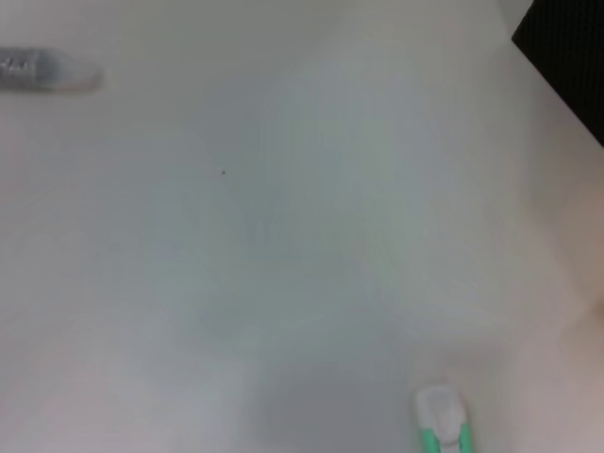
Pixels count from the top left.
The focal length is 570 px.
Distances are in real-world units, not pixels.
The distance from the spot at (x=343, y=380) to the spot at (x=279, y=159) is 8.4 centimetres.
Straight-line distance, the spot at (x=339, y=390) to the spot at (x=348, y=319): 2.4 centimetres.
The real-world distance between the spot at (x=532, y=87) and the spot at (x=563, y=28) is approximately 2.9 centimetres.
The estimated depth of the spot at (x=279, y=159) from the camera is 21.6 centimetres.
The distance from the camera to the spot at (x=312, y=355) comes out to 19.8 centimetres.
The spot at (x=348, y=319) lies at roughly 20.2 centimetres from the camera.
